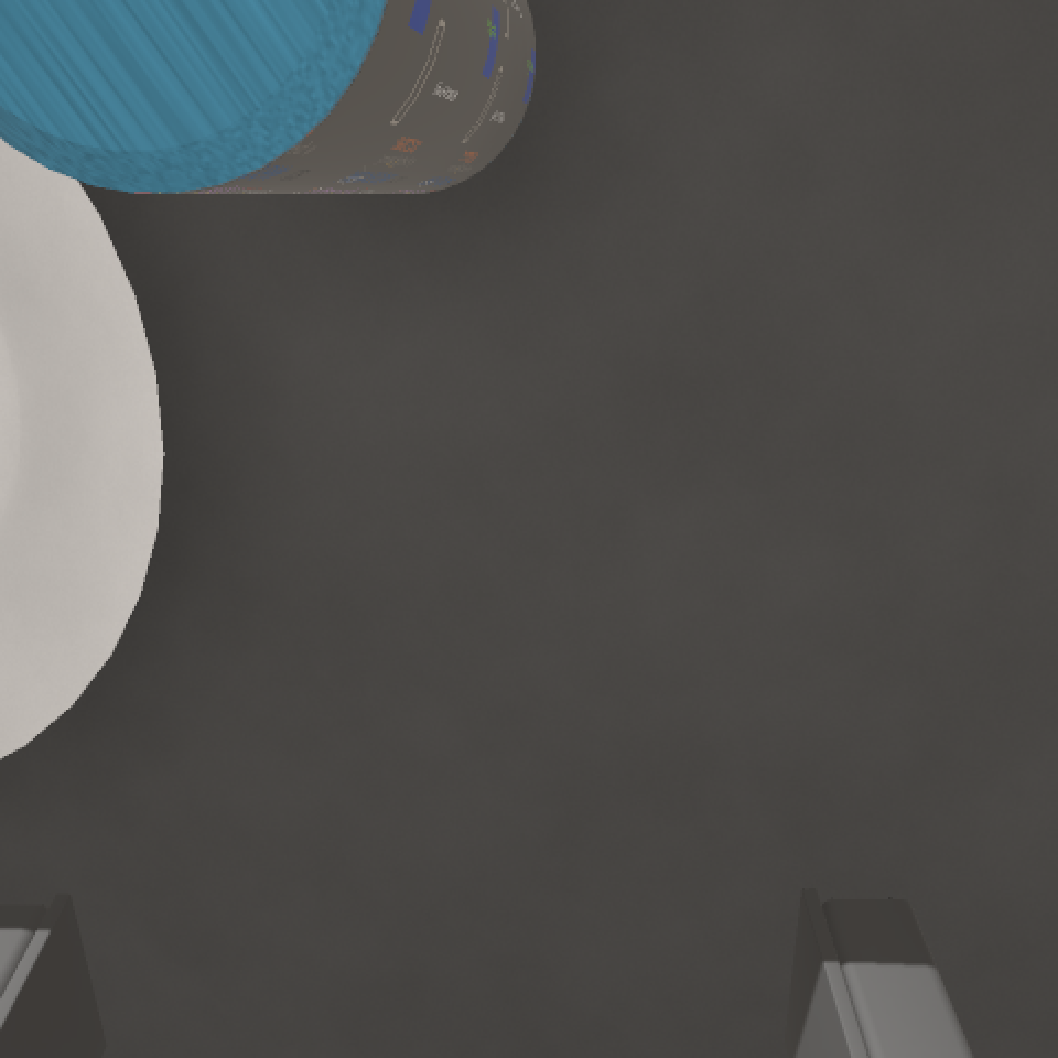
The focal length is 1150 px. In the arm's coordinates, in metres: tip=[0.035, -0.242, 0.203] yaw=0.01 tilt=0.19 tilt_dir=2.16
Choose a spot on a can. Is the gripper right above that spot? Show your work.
Can: pixel (241, 89)
Where the gripper would land: (569, 517)
Error right in the image ~ -0.021 m
Error up in the image ~ 0.080 m
Image right, in the arm's axes = (cos(yaw), sin(yaw)) = (cos(0.01), sin(0.01)) = (1.000, 0.010)
Image up, in the arm's axes = (-sin(yaw), cos(yaw)) = (-0.010, 1.000)
Move = error right * image right + error up * image up = -0.021 * (1.000, 0.010) + 0.080 * (-0.010, 1.000) = (-0.022, 0.080) m
New position = tip + move = (0.035, -0.242) + (-0.022, 0.080) = (0.013, -0.162) m
Length of the move = sqrt((-0.022)**2 + 0.080**2) = 0.083 m
Lined up (within 0.02 m)? 0.083 >= 0.02, so no
